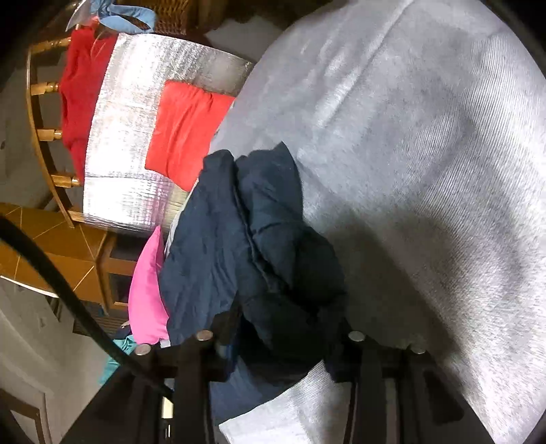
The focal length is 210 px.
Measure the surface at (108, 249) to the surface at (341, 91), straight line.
That's roughly 115.1 cm.

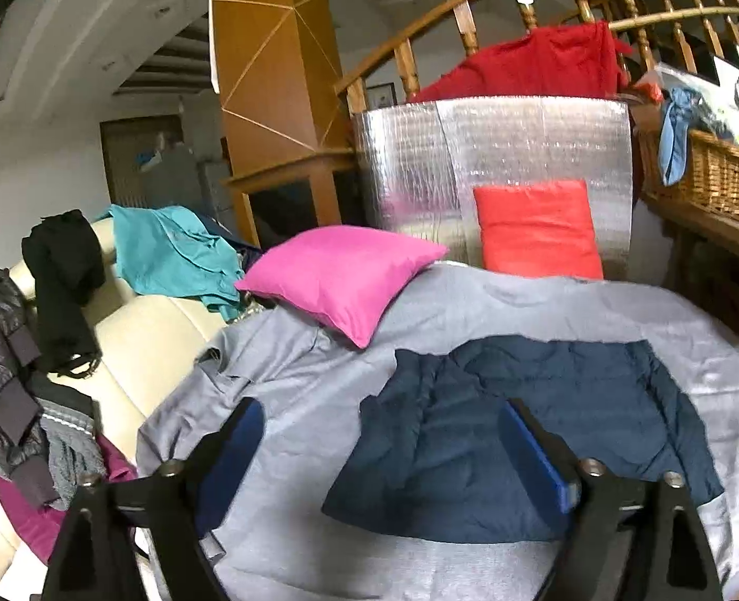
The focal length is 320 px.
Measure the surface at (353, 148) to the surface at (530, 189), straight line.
That's roughly 64.1 cm.

